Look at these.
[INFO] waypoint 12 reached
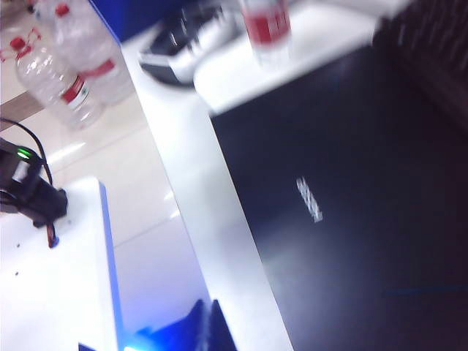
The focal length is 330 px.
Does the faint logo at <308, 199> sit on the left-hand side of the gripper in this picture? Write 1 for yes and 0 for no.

0

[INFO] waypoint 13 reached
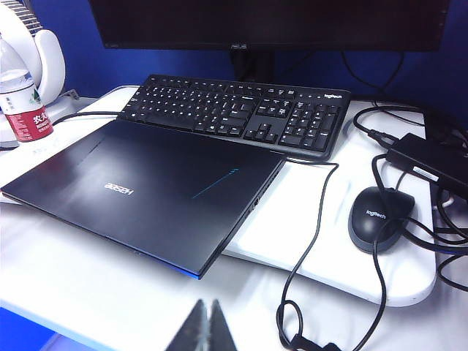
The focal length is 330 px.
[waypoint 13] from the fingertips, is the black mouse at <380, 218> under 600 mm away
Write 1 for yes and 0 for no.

1

